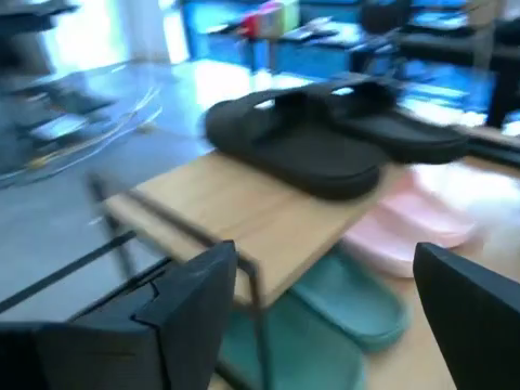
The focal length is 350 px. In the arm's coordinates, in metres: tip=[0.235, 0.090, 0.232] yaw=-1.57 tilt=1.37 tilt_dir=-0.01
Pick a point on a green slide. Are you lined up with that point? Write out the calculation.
Green slide: pixel (349, 297)
Spot straight below the gripper: below the picture
Error right in the picture ≈ 0.050 m
Error up in the picture ≈ 0.182 m
Picture right, in the arm's axes = (cos(yaw), sin(yaw)) = (cos(-1.57), sin(-1.57)) = (0.001, -1.000)
Picture up, in the arm's axes = (-sin(yaw), cos(yaw)) = (1.000, 0.001)
Move = error right × picture right + error up × picture up = 0.050 × (0.001, -1.000) + 0.182 × (1.000, 0.001) = (0.182, -0.050) m
Goal = tip + move = (0.235, 0.090) + (0.182, -0.050) = (0.417, 0.040) m
Length of the move = √(0.182² + (-0.050)²) = 0.189 m
Lined up (within 0.02 m)? 0.189 ≥ 0.02, so no
